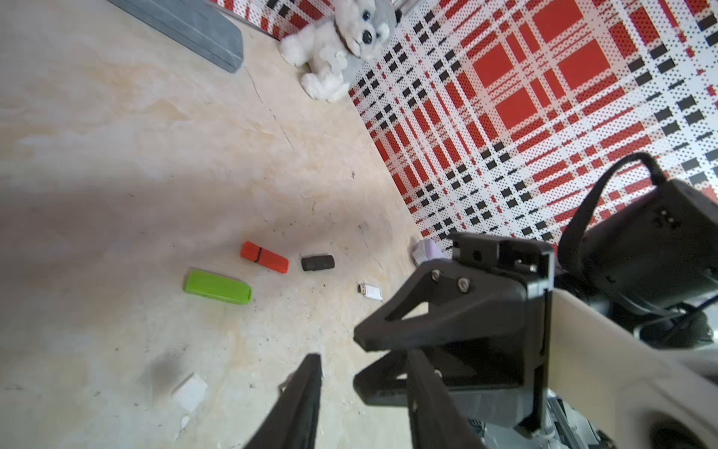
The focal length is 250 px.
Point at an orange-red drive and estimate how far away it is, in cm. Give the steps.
Position in the image: (255, 253)
Edges: (242, 248), (288, 267)
Span in the image = √((288 - 242)² + (267 - 248)²) = 50 px
Real span ≈ 5.5 cm
Depth = focal length · real span / span in the image = 250 · 5.5 / 50 = 27.5 cm
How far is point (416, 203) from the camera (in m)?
0.793
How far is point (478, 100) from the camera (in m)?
0.657
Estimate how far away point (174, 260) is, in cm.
22.6
